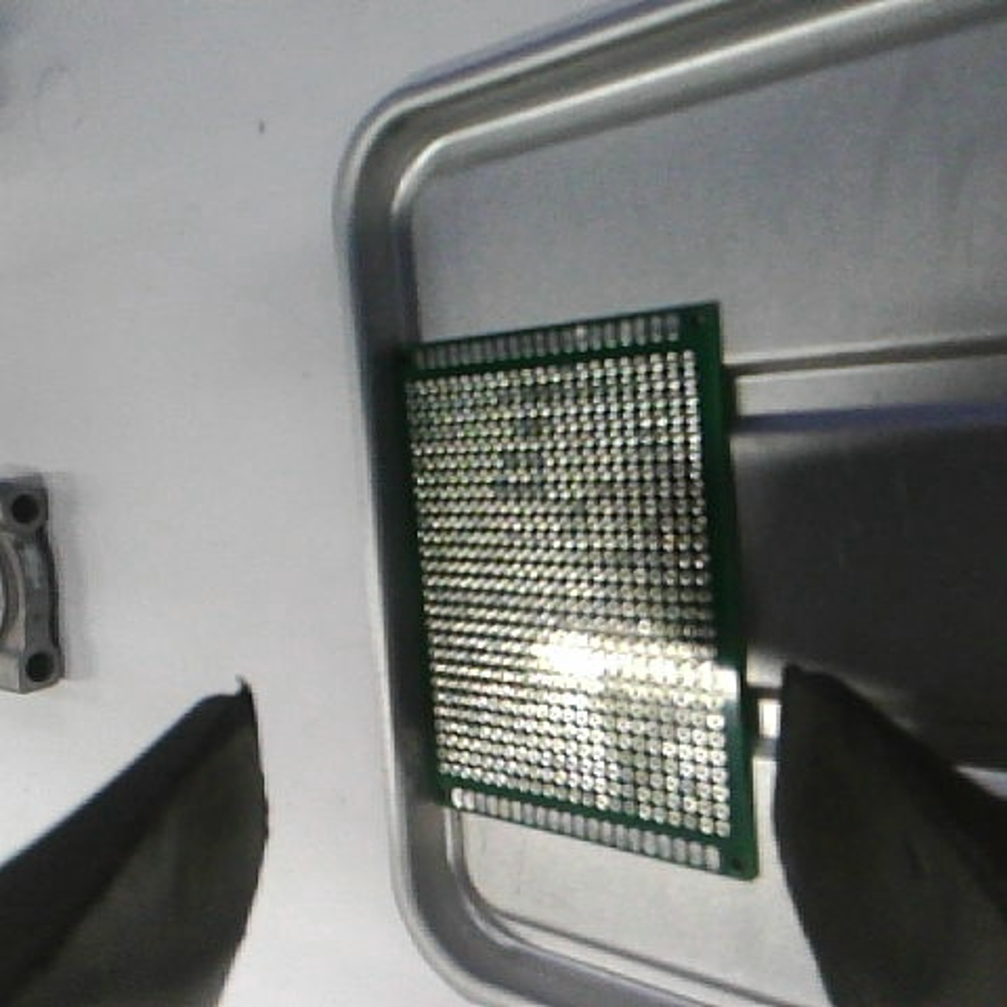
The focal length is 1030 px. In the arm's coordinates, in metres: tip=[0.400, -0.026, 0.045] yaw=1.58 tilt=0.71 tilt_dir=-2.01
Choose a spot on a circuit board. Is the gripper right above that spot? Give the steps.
Circuit board: pixel (575, 512)
Spot straight below the gripper: (684, 687)
Gap right in the picture ≈ -0.018 m
Gap up in the picture ≈ 0.024 m
Picture right, in the arm's axes = (cos(yaw), sin(yaw)) = (cos(1.58), sin(1.58)) = (-0.009, 1.000)
Picture up, in the arm's axes = (-sin(yaw), cos(yaw)) = (-1.000, -0.009)
Move = gap right · picture right + gap up · picture up = -0.018 · (-0.009, 1.000) + 0.024 · (-1.000, -0.009) = (-0.024, -0.018) m
Target = tip + move = (0.400, -0.026) + (-0.024, -0.018) = (0.376, -0.044) m
Distance to move = √((-0.024)² + (-0.018)²) = 0.030 m
Lined up (within 0.02 m)? 0.030 ≥ 0.02, so no
